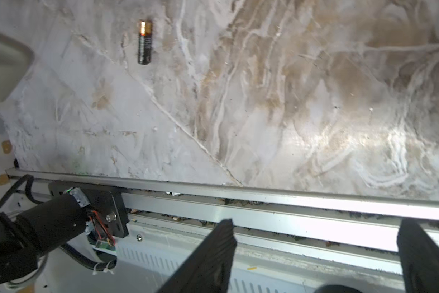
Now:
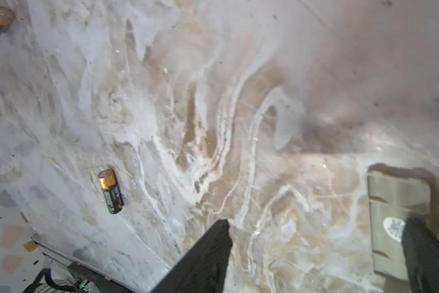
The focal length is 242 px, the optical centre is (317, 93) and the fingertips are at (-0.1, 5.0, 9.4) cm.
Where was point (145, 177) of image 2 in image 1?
[184, 16]
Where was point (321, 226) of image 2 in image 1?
[333, 2]
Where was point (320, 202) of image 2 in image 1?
out of view
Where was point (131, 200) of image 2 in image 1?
[160, 51]
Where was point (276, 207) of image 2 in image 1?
out of view
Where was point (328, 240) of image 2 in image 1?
[336, 14]
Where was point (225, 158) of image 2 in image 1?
out of view
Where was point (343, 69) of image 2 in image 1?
out of view
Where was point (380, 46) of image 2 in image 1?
out of view
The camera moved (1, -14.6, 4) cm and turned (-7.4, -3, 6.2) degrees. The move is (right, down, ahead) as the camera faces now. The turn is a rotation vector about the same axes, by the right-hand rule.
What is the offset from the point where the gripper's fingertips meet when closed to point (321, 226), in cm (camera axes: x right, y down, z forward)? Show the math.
Same point in image 1: (333, 2)
Lens distortion: small
Without the rotation = (333, 2) rotated by (7.4, 3, -6.2) degrees = (335, -38)
Parallax in y = -38 - 226 = -264 px
Pixels from centre = -38 - 93 = -131 px
Depth = (focal length * move down - pixels from centre * move ahead) / parallax = (242 * (-14.6) - (-131) * 4) / (-264) = (-3533.2 - (-524)) / (-264) = -3009.2 / (-264) = 11.4 cm
Right of the camera ≈ 0.2 cm
Down from the camera ≈ 5.9 cm
From the fingertips = (right, down, depth) - fingertips = (0.2, 5.9, 11.4) - (-0.1, 5.0, 9.4) = (0.3, 0.9, 2.0) cm
Between the fingers? maybe
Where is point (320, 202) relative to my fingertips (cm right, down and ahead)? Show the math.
Same point in image 1: out of view, so can't triangulate
Depth by eye ≈ 11.6 cm
Right of the camera ≈ 0.2 cm
Down from the camera ≈ 4.9 cm
From the fingertips = (right, down, depth) - fingertips = (0.2, 4.9, 11.6) - (-0.1, 5.0, 9.4) = (0.3, -0.1, 2.2) cm
Between the fingers? no
